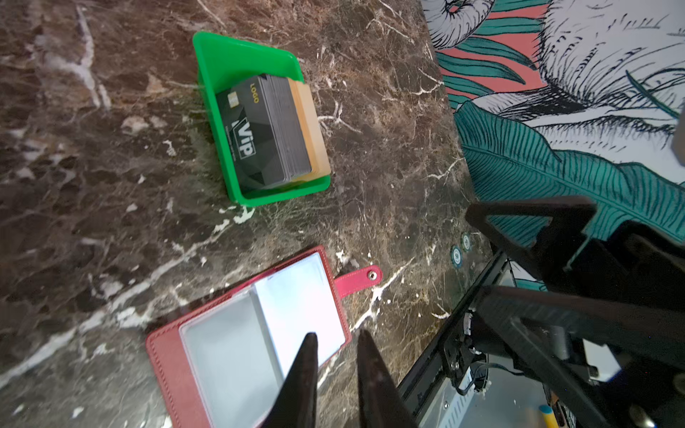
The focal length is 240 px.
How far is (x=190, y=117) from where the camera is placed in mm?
206

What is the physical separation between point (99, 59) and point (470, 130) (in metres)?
0.70

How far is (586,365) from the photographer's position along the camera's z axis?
0.976ft

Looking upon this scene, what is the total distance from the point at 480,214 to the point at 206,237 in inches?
8.87

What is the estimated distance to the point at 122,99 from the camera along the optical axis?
0.584 ft

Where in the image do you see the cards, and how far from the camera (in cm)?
(267, 129), 20.1 cm

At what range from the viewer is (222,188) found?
0.21m

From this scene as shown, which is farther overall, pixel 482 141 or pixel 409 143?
pixel 482 141

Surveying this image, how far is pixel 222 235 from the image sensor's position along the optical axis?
0.21m

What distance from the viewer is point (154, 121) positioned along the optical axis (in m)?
0.19

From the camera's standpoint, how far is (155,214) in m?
0.18

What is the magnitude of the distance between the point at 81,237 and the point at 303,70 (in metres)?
0.26

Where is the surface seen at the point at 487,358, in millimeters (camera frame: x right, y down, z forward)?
(271, 254, 427)

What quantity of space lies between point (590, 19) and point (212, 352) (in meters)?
0.76

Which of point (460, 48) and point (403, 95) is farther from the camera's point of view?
point (460, 48)

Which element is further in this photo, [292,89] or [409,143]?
[409,143]

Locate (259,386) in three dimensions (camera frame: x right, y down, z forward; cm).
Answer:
(-6.2, 13.7, 19.6)

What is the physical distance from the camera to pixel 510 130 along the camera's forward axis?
0.57 m
